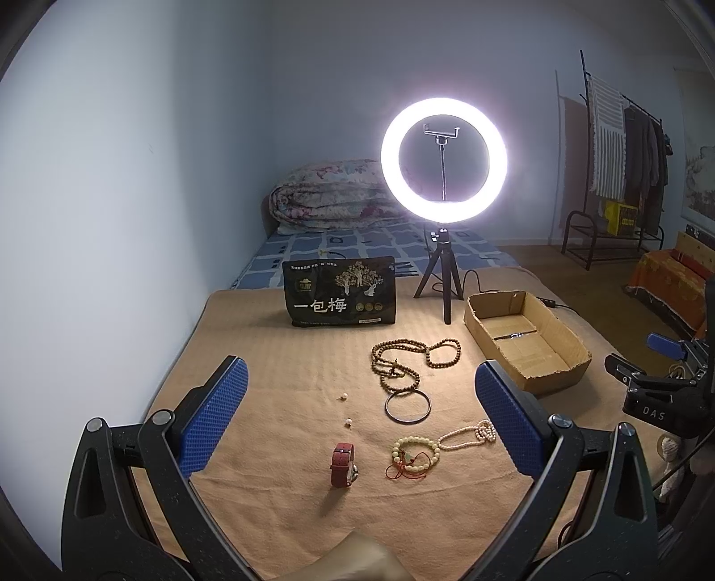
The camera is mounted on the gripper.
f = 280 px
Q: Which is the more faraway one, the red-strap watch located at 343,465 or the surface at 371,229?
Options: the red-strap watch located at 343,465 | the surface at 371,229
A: the surface at 371,229
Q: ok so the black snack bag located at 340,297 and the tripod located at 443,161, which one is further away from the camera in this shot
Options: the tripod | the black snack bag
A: the black snack bag
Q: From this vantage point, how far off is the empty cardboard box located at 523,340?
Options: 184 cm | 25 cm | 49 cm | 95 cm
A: 49 cm
